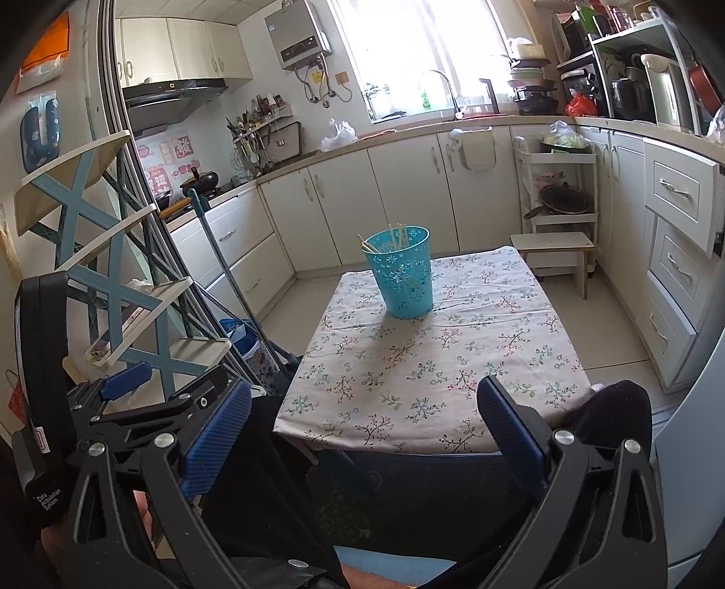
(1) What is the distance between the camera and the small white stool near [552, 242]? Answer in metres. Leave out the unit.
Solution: 0.98
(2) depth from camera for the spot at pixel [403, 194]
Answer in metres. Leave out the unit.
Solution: 1.41
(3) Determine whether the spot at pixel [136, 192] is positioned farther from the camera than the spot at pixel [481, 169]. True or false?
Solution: False.
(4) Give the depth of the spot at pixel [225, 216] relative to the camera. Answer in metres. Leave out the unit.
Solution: 1.36
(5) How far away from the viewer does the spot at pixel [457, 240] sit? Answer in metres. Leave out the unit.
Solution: 1.48
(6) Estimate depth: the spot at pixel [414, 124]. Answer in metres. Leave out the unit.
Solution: 1.60
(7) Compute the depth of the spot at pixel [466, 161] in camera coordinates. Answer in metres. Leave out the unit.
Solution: 1.12
